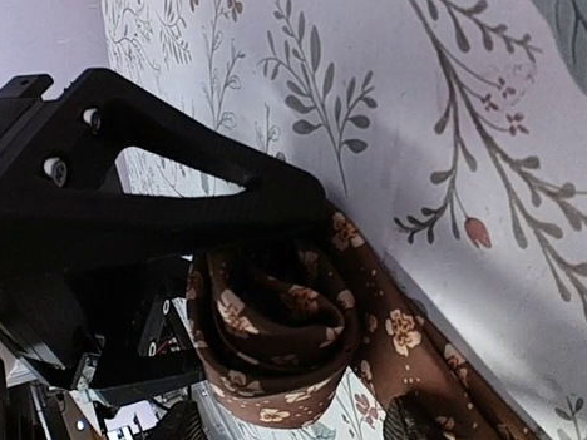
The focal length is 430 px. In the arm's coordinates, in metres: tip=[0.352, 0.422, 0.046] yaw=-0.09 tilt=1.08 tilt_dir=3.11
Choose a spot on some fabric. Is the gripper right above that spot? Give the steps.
Fabric: pixel (282, 315)
Spot straight below the gripper: (292, 414)
Gap right in the picture ~ -0.014 m
Gap up in the picture ~ 0.019 m
Picture right, in the arm's axes = (cos(yaw), sin(yaw)) = (cos(-0.09), sin(-0.09)) = (0.996, -0.090)
Picture up, in the arm's axes = (-sin(yaw), cos(yaw)) = (0.090, 0.996)
Move = gap right * picture right + gap up * picture up = -0.014 * (0.996, -0.090) + 0.019 * (0.090, 0.996) = (-0.012, 0.020) m
New position = tip + move = (0.352, 0.422) + (-0.012, 0.020) = (0.340, 0.442) m
Length of the move = sqrt((-0.012)**2 + 0.020**2) = 0.023 m
Lined up (within 0.02 m)? 0.023 >= 0.02, so no
